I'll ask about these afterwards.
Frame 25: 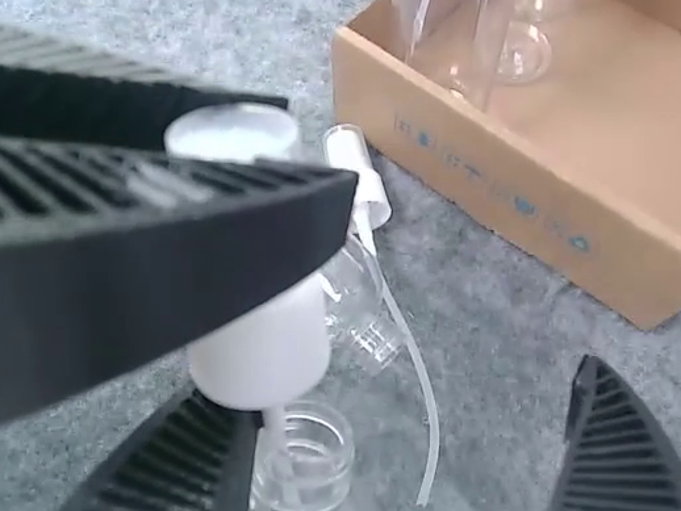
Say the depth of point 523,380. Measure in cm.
21.3

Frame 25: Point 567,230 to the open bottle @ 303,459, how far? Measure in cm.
11.9

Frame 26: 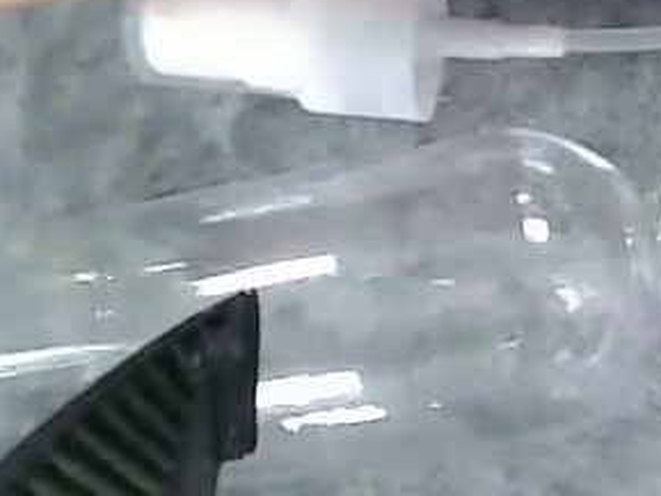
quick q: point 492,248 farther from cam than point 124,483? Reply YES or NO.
YES.

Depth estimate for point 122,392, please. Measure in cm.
11.2

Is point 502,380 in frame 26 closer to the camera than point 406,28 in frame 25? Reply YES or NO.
YES.

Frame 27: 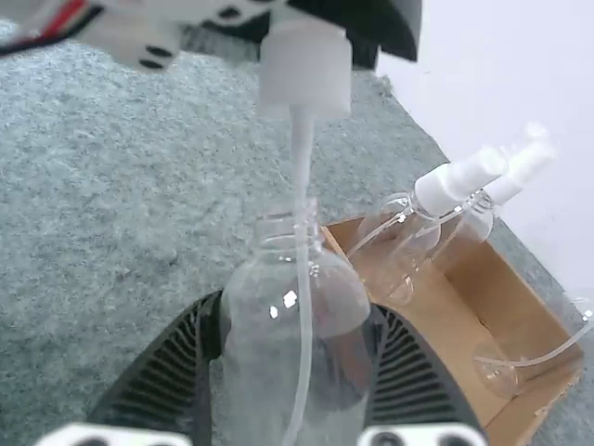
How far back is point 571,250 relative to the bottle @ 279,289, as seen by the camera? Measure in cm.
32.8

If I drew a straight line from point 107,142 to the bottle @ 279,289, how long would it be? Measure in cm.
24.0

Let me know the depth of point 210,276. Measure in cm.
26.3

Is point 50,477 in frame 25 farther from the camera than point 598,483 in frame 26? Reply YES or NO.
YES.

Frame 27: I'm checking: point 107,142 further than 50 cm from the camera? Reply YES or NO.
NO.

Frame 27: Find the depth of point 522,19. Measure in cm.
43.3

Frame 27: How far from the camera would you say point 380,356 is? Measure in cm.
10.0

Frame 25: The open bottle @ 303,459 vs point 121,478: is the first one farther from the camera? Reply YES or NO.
YES.

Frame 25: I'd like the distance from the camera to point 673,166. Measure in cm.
25.9

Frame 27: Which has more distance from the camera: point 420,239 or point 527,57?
point 527,57

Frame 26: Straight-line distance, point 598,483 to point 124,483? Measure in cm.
9.4

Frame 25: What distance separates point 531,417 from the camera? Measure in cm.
20.7

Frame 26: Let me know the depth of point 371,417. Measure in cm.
17.4

